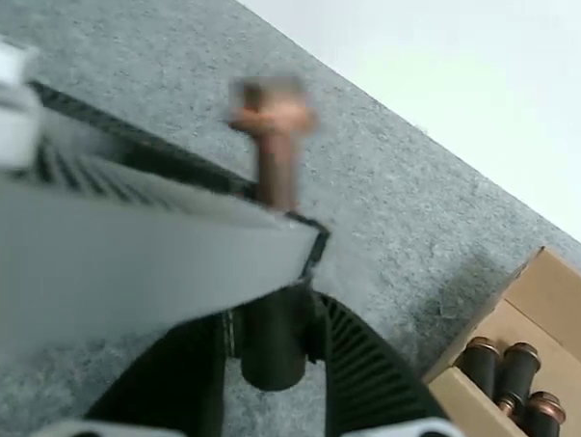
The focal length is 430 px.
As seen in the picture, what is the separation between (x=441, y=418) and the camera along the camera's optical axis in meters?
0.077

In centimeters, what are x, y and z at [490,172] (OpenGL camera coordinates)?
(20.4, 4.7, -43.7)

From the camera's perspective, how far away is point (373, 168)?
37.9cm

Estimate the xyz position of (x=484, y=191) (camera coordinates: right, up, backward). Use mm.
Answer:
(187, 26, -416)

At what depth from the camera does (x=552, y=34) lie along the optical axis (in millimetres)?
365

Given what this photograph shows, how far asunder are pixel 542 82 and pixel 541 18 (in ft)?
0.175

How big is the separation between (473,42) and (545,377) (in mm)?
298

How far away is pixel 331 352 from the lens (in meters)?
0.101

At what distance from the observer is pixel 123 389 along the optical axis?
0.270 ft

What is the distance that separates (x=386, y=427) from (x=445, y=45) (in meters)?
0.424

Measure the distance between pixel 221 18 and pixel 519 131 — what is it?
0.343 meters

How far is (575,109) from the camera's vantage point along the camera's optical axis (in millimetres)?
374

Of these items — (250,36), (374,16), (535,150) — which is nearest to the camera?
(535,150)

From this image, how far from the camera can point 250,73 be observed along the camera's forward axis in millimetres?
427

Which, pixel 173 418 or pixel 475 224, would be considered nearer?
pixel 173 418

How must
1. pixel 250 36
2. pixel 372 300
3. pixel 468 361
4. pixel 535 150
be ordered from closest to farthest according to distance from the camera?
pixel 468 361 < pixel 372 300 < pixel 535 150 < pixel 250 36

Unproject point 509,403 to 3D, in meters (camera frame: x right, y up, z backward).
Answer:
(0.117, -0.099, -0.230)

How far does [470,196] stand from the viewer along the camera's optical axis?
1.317 ft

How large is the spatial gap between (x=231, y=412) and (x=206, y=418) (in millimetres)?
124

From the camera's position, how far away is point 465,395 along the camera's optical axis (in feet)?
0.597

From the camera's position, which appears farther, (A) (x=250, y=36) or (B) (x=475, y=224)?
(A) (x=250, y=36)

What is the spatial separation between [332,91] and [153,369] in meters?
0.414

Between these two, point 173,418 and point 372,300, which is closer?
point 173,418
